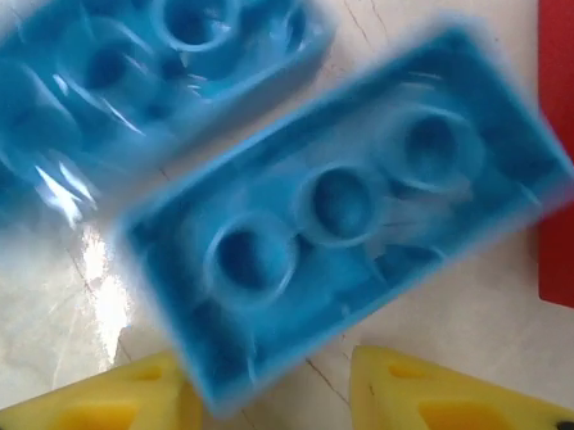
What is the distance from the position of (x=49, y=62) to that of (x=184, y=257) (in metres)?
0.04

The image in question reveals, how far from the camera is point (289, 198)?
7.6 cm

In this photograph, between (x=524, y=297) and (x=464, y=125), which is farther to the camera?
(x=524, y=297)

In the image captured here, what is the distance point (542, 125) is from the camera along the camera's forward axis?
0.246 feet

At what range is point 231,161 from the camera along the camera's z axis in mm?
76

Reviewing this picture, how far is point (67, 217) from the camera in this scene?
96 millimetres

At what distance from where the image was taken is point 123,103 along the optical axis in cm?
8.6

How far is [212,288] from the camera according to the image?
0.247 feet

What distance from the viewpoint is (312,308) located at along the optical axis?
3.03 inches

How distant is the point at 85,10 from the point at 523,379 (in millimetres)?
103

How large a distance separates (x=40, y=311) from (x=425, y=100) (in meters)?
0.08

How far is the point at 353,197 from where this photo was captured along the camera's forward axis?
77 mm

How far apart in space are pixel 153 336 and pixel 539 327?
73mm

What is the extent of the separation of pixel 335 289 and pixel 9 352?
0.212ft

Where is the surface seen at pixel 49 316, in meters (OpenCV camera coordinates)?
(-0.045, 0.019, 0.096)

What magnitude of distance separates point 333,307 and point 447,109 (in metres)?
0.04

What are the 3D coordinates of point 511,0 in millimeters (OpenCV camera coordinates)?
(45, -43, 100)

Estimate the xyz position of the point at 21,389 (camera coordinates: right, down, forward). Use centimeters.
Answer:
(-5.0, 3.3, 9.5)

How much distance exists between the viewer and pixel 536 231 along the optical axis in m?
0.10

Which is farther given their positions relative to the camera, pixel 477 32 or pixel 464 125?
pixel 477 32
